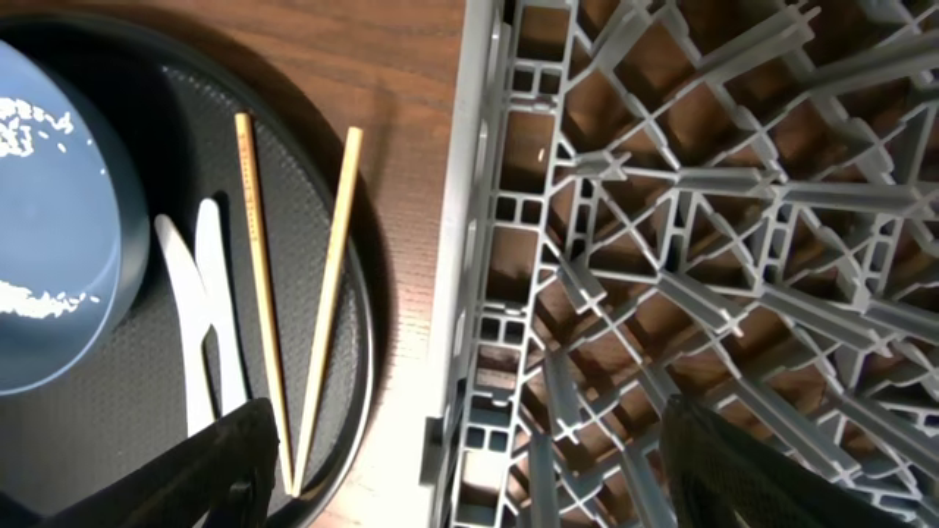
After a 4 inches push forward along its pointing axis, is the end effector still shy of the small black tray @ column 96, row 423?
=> Yep.
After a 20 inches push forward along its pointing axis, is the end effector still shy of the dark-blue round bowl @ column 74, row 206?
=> Nope.
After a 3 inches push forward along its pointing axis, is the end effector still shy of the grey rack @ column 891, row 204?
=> Yep.
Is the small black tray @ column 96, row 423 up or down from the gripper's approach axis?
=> Down.
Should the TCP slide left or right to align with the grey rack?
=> Right.
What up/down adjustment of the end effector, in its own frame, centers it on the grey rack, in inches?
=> Up 0.2 inches.
